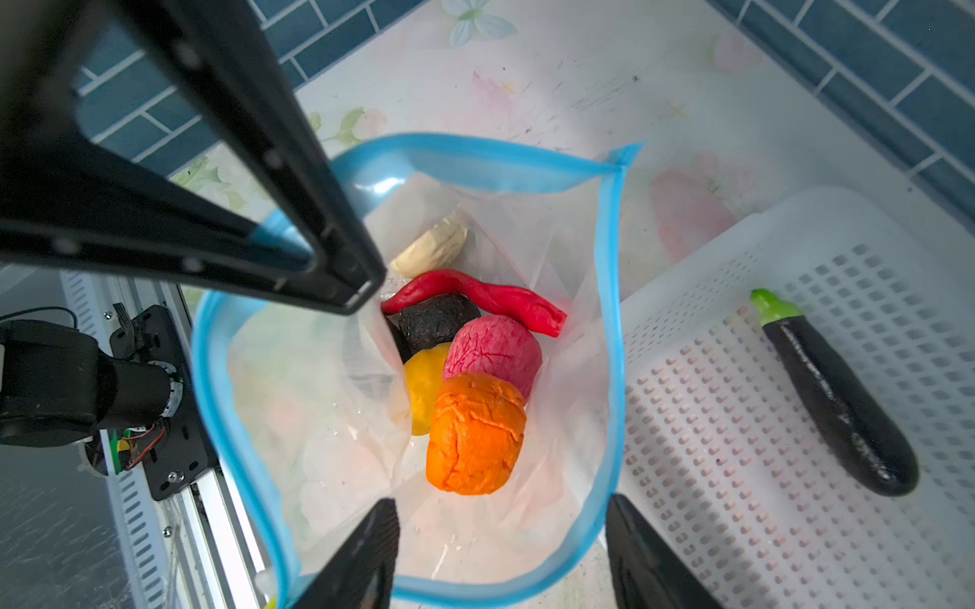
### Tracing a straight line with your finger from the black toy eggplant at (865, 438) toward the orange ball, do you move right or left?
left

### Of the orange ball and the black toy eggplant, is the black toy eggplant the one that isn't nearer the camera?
yes

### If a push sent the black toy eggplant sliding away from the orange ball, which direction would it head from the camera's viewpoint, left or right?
right

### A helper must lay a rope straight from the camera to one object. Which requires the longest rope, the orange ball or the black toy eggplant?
the black toy eggplant

